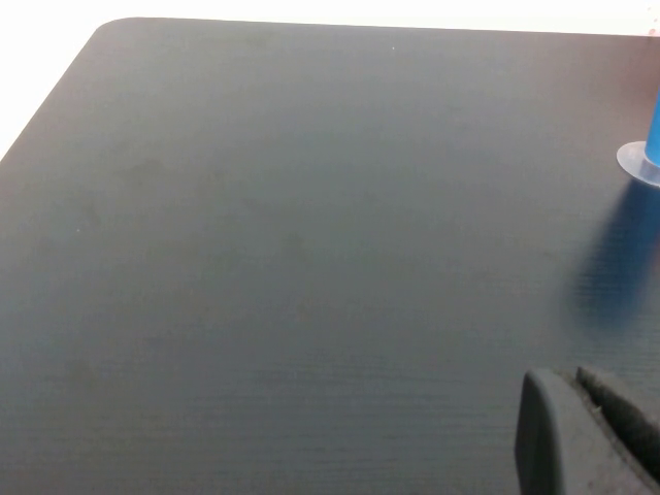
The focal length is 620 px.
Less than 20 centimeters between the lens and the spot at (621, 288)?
No.

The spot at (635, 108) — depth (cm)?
Around 51.2 centimeters.

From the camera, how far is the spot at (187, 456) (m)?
Approximately 0.264 meters.

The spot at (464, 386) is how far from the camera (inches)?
Somewhere near 11.6 inches.

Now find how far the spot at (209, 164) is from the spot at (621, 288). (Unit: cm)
I get 27.1 centimeters.

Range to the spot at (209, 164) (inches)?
17.0 inches or so.

